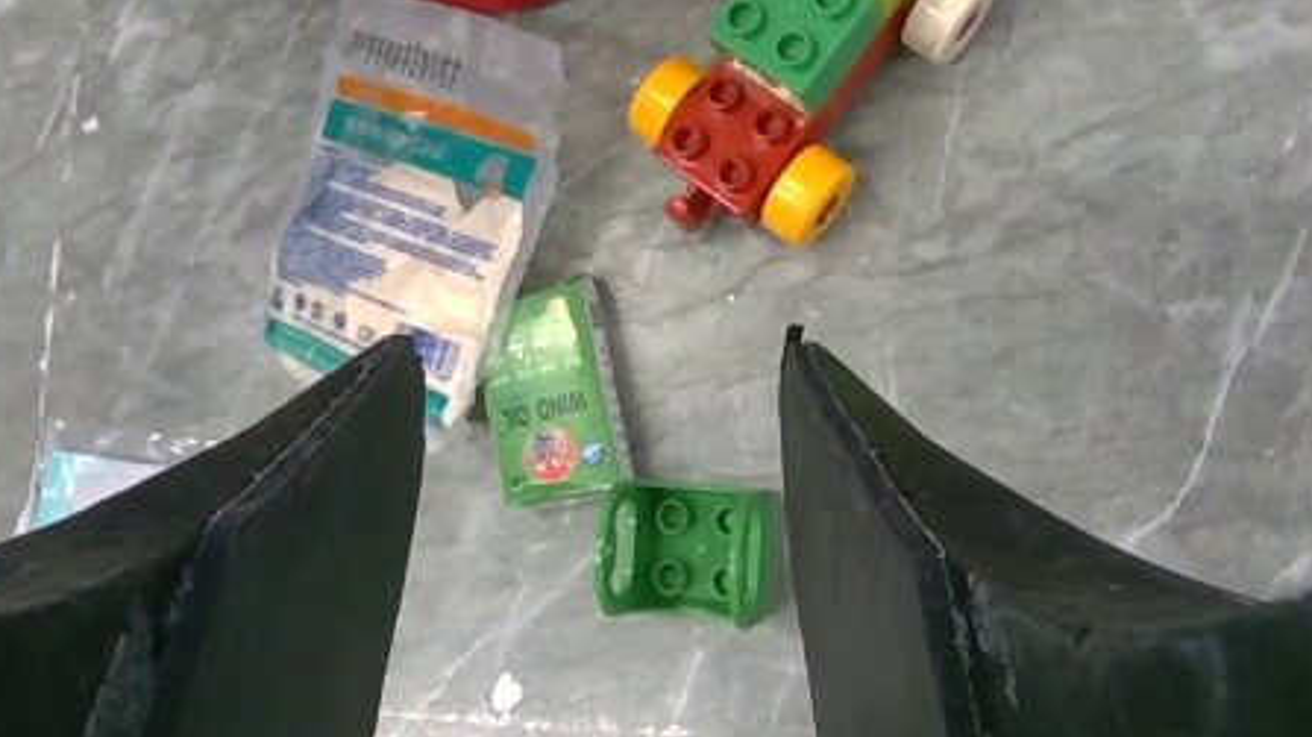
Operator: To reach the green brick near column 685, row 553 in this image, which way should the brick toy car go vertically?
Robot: down
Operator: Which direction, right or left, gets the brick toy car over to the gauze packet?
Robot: left
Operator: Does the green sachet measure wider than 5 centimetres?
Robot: no
